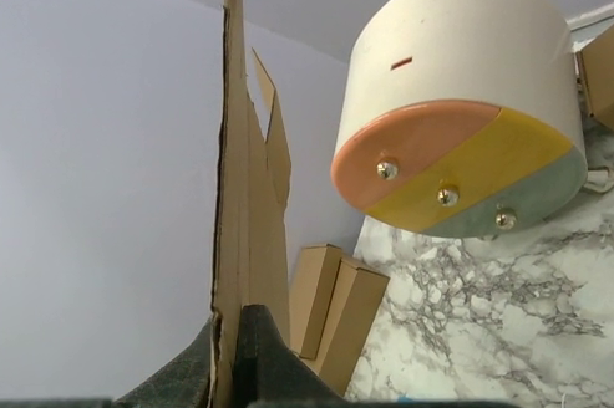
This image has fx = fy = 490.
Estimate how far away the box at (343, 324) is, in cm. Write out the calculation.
True size ≈ 7.5 cm
Edges: (326, 318), (368, 334)
Apparent size = √((368 − 326)² + (334 − 318)²) = 45 px
Depth = focal length × true size / apparent size = 490 × 7.5 / 45 = 81.7 cm
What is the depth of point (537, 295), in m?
0.53
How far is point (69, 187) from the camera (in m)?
0.86
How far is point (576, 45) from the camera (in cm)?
57.7
